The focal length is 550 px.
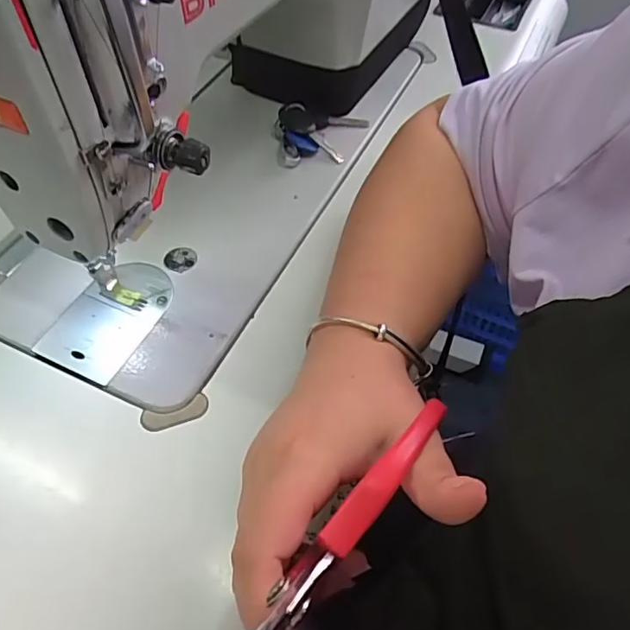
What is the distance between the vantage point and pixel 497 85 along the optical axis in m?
0.33

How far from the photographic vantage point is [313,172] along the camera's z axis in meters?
0.48

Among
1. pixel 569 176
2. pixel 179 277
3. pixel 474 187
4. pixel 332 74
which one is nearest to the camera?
pixel 569 176

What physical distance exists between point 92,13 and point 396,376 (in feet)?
0.67

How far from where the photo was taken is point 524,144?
0.967 feet

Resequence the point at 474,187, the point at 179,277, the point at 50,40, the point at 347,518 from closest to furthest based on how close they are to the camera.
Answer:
the point at 347,518, the point at 50,40, the point at 474,187, the point at 179,277

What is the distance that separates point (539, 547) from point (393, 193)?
207 mm

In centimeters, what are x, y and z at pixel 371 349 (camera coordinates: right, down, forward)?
(2.7, 1.7, 26.9)

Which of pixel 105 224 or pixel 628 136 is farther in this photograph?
pixel 105 224

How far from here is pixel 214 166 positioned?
0.46m

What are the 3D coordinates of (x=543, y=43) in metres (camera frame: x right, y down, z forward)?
(0.260, -0.310, 0.636)

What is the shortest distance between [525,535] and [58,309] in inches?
13.05

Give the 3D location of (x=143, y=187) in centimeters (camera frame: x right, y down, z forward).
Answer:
(-9.9, -7.4, 32.3)

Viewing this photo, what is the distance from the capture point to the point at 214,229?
0.43 m

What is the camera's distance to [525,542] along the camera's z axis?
24.1 cm

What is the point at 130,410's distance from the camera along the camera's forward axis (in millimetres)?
349

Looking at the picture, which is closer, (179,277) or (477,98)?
(477,98)

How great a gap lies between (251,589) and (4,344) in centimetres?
27.8

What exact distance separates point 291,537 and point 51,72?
0.699 ft

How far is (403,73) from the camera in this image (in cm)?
61.9

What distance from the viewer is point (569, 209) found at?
268 millimetres

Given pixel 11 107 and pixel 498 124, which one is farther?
pixel 498 124

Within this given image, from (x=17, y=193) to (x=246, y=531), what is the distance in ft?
0.72
